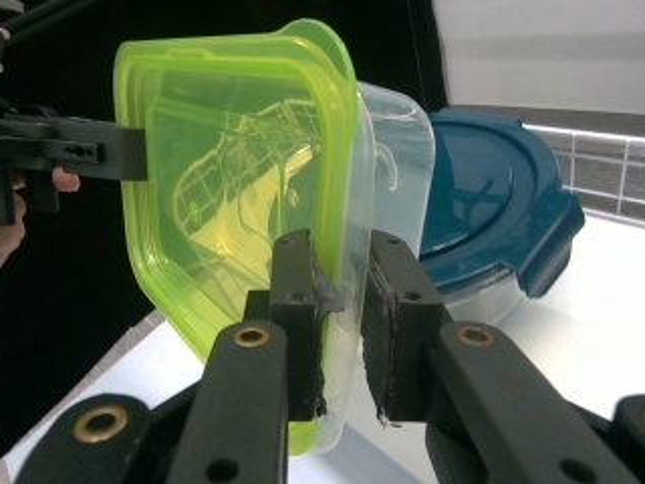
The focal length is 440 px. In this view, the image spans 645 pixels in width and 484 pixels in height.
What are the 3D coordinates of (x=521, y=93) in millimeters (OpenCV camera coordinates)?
(767, -575, 1732)

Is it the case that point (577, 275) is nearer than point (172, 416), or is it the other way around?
point (172, 416)

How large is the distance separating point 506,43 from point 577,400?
62.73 inches

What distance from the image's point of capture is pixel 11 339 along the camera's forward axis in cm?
109.4

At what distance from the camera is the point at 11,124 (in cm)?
18.1

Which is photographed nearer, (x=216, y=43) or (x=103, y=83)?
(x=216, y=43)

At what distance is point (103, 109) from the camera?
1076mm

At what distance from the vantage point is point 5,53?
34.73 inches

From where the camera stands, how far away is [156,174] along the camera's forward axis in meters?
0.205

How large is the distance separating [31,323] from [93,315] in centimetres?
16.4

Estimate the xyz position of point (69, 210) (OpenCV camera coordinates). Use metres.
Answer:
(-0.648, -0.080, 1.085)

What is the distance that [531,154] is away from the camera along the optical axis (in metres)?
0.223

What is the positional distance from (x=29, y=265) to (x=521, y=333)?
112.7 cm

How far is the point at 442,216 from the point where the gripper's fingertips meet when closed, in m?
0.117

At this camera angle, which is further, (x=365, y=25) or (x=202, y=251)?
(x=365, y=25)

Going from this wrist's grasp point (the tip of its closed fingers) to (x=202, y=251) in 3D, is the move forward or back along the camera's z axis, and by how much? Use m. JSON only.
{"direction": "forward", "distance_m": 0.087}

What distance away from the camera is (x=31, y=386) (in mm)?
1181

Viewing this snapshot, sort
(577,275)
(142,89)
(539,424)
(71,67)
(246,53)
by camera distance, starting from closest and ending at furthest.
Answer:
(539,424)
(246,53)
(142,89)
(577,275)
(71,67)

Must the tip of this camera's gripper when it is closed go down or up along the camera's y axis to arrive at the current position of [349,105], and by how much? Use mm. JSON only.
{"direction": "up", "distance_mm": 33}

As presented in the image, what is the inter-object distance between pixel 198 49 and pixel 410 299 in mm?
112

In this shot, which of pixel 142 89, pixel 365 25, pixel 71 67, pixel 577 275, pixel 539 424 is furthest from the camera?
pixel 365 25

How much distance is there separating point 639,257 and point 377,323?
0.492 metres

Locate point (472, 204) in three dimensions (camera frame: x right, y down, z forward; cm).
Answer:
(7.2, -1.8, 21.4)

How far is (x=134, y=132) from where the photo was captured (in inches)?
7.49

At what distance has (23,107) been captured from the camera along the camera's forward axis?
0.737 ft

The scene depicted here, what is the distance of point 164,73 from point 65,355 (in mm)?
1310

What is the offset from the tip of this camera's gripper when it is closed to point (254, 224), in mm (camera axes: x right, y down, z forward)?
(-31, -13, 66)
